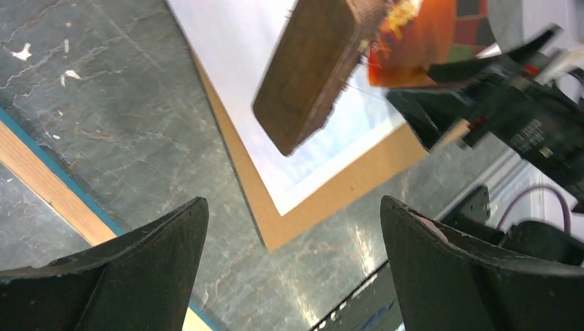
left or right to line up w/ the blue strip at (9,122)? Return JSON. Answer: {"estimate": "left"}
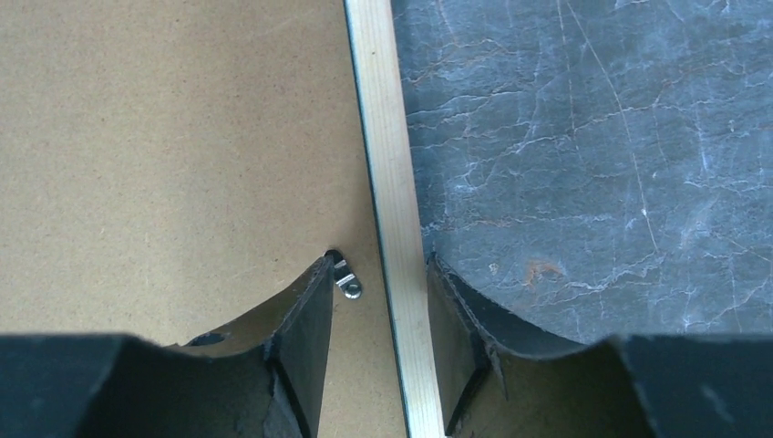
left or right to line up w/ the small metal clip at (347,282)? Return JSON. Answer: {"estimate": "left"}
